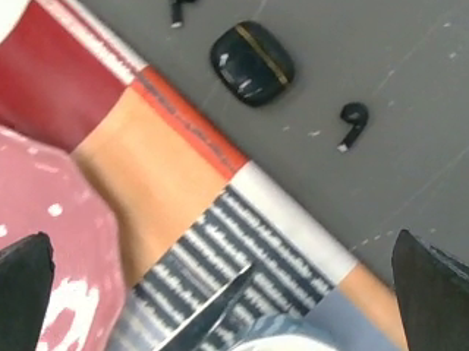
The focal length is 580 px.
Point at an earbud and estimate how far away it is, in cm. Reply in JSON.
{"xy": [352, 114], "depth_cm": 37.4}
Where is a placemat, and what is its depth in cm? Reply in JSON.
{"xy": [10, 53], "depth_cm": 39.0}
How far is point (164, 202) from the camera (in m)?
0.38
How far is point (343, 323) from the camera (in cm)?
35.4
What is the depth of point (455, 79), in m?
0.38
